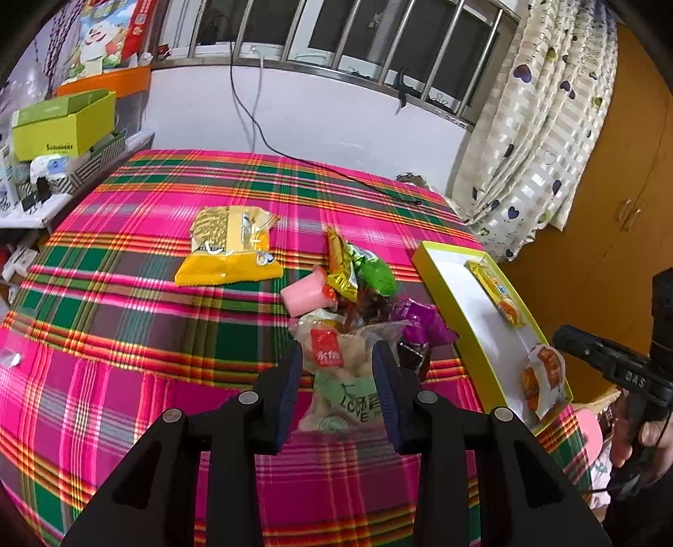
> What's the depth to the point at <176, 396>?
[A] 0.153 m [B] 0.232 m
A
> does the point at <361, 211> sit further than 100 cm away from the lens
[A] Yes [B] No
B
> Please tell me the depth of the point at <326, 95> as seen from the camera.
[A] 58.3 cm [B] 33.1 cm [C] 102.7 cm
A
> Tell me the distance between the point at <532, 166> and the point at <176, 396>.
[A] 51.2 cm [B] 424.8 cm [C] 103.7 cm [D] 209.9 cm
C
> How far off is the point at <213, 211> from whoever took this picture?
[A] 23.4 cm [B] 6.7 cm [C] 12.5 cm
A
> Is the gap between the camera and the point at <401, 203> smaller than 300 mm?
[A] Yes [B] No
B
